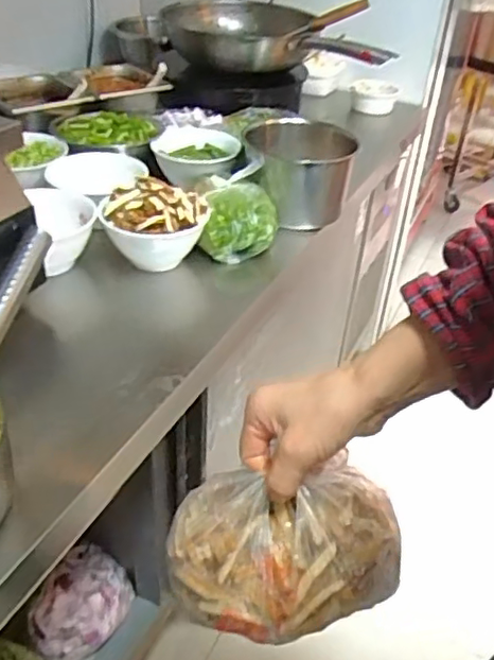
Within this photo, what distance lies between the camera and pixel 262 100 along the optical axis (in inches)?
50.27

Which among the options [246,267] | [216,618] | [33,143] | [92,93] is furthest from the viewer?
[92,93]

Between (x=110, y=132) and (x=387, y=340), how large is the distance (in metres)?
0.769

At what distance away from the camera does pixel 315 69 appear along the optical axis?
1502mm

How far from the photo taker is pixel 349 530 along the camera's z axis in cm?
44.5

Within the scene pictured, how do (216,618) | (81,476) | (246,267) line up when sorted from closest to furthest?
(216,618)
(81,476)
(246,267)

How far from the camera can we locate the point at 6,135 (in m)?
0.640

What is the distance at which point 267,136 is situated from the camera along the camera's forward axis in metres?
1.059

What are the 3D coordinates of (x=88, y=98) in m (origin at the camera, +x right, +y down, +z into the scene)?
(-0.272, -0.397, 1.115)

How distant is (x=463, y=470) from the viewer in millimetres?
1604

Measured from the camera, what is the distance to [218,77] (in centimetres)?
123.9

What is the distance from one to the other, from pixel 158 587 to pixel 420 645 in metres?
0.631

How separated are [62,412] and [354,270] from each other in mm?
889

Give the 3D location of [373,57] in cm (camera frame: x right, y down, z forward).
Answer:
(21.6, -46.1, 110.5)

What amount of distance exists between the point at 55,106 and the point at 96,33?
625mm

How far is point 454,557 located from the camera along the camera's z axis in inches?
59.27

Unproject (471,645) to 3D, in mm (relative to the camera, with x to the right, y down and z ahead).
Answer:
(485, 682, 1335)

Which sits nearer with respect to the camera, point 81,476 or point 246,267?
point 81,476

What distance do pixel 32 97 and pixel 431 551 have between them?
1.314 meters

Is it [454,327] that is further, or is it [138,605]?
[138,605]

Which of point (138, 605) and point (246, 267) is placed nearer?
point (246, 267)

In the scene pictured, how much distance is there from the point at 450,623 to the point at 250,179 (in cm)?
108.7

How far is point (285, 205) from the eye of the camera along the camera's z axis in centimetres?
96.2
